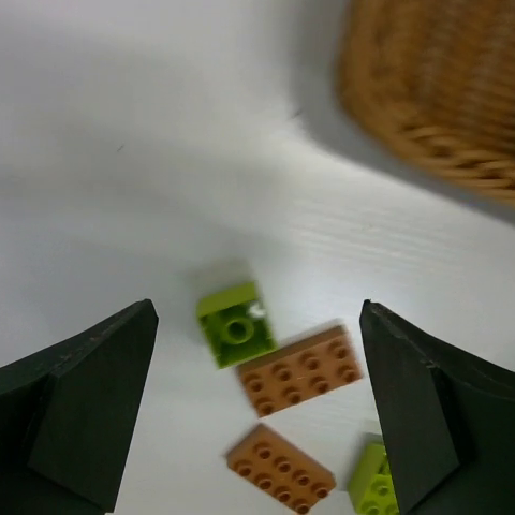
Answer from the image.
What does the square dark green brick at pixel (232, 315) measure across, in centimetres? 3.1 cm
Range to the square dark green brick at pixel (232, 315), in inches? 7.9 in
